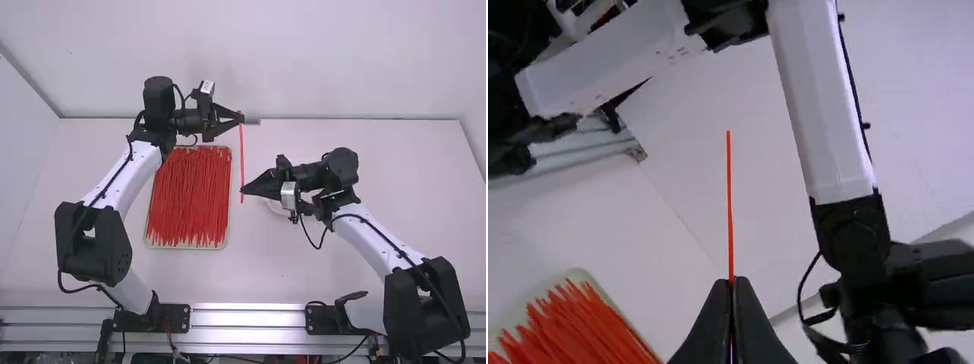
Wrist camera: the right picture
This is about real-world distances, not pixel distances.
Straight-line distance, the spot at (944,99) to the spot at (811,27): 66 cm.
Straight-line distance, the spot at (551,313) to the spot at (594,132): 41 cm.
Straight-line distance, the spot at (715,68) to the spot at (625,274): 53 cm.
